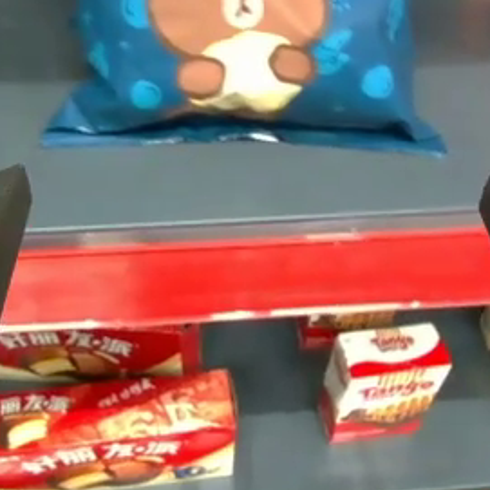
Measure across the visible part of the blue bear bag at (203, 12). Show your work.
Real size ~ 15.5 cm
Endpoints: (81, 10), (410, 16)
Size in the image = sqrt((410 - 81)**2 + (16 - 10)**2) = 329 px
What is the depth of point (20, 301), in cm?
26.9
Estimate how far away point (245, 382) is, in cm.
62.9
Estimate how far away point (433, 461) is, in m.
0.58
